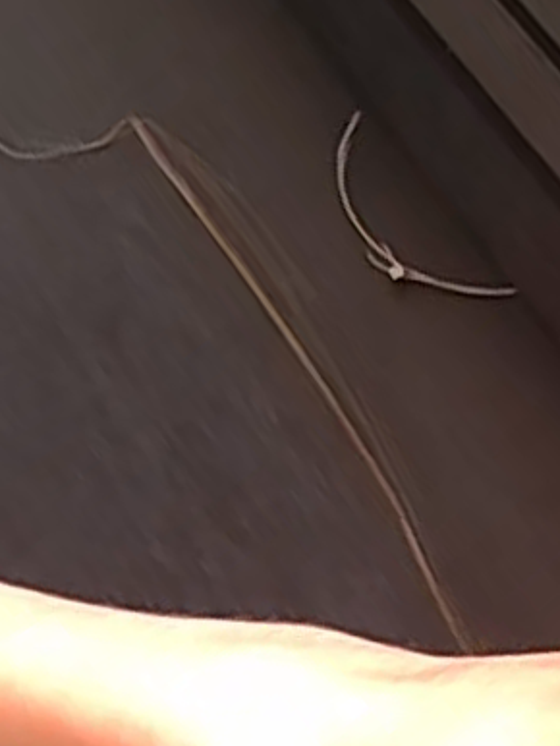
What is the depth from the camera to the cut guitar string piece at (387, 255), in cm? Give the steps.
Edges: (352, 113), (515, 299)
Actual span across the line of sight ≈ 6.0 cm
Span in the image = √((515 − 352)² + (299 − 113)²) = 247 px
Focal length ≈ 1220 px
Distance = focal length × actual span ÷ span in the image = 1220 × 6.0 ÷ 247 = 29.6 cm
